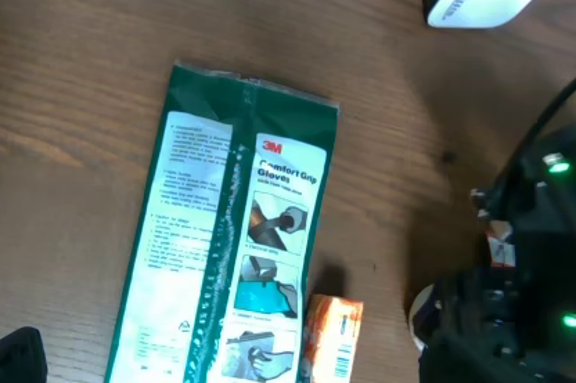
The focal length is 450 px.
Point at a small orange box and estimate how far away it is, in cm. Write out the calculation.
Position in the image: (333, 325)
Opposite edges: (303, 346), (354, 356)
Size in pixels = √((354 − 303)² + (356 − 346)²) = 52 px
Real size ≈ 3.6 cm
Depth = focal length × real size / size in pixels = 450 × 3.6 / 52 = 31.2 cm
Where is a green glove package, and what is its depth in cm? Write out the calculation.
Position in the image: (201, 379)
Opposite edges: (133, 252), (305, 286)
Size in pixels = √((305 − 133)² + (286 − 252)²) = 175 px
Real size ≈ 13.0 cm
Depth = focal length × real size / size in pixels = 450 × 13.0 / 175 = 33.4 cm
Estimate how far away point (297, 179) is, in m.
0.35
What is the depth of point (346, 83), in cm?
40.9
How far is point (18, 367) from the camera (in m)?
0.09
